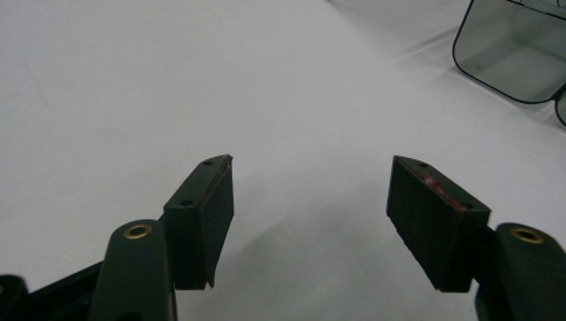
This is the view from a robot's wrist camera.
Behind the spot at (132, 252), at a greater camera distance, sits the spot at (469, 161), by 8.1 cm.
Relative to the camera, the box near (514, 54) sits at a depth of 15.0 cm.
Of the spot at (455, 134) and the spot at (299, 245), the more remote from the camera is the spot at (455, 134).
